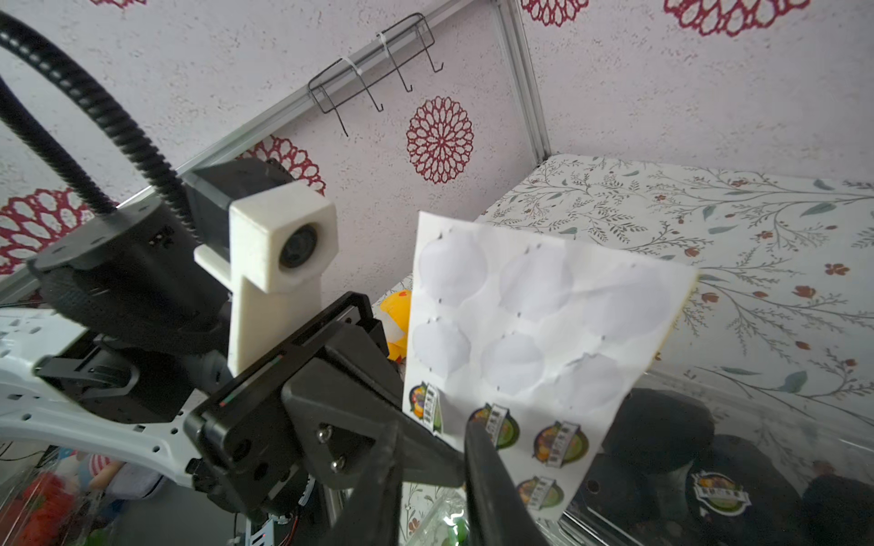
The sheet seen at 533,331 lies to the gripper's right.
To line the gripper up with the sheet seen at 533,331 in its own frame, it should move 3.3 centimeters to the right and 2.4 centimeters up.
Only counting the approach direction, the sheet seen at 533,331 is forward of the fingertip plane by 2.0 centimeters.
